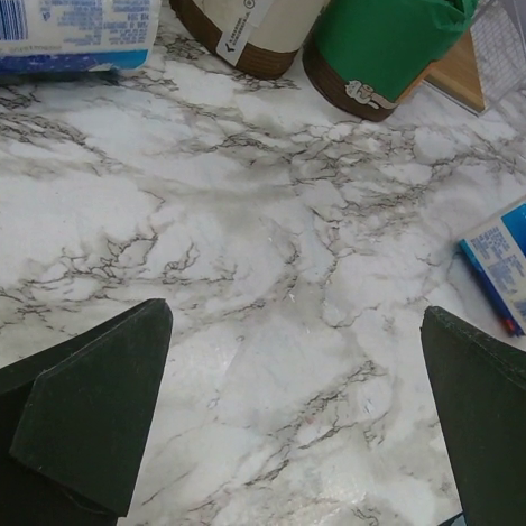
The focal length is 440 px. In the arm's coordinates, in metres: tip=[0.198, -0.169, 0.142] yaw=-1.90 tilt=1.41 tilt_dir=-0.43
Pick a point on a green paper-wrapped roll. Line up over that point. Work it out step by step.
Green paper-wrapped roll: at (377, 35)
Going straight down, the gripper lands at: (182, 394)
Gap right in the picture ≈ 0.102 m
Gap up in the picture ≈ 0.293 m
Picture right, in the arm's axes = (cos(yaw), sin(yaw)) = (cos(-1.90), sin(-1.90)) = (-0.323, -0.946)
Picture up, in the arm's axes = (-sin(yaw), cos(yaw)) = (0.946, -0.323)
Move = gap right * picture right + gap up * picture up = 0.102 * (-0.323, -0.946) + 0.293 * (0.946, -0.323) = (0.244, -0.191) m
New position = tip + move = (0.198, -0.169) + (0.244, -0.191) = (0.442, -0.360) m
Length of the move = sqrt(0.244^2 + (-0.191)^2) = 0.310 m
Lined up before moving (within 0.02 m)? 0.310 >= 0.02, so no
